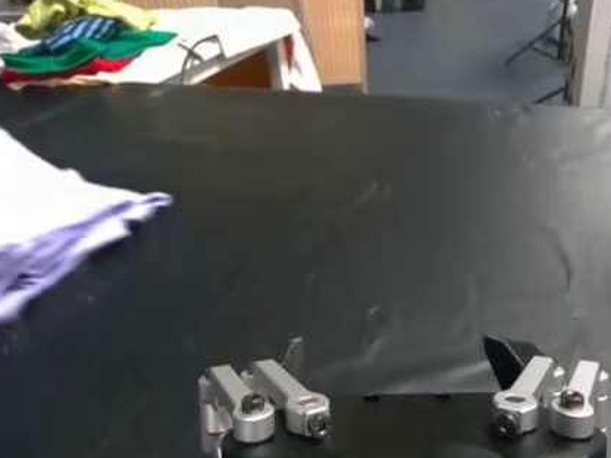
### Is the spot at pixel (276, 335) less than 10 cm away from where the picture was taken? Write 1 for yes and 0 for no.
0

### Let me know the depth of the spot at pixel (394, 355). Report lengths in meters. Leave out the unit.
0.302

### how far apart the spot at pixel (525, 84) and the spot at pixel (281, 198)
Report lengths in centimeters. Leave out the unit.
278.5

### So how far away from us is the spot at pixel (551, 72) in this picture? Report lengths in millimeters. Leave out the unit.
2872

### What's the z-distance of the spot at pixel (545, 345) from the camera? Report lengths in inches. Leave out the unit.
11.2

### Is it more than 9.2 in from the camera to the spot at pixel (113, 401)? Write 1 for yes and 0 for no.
1

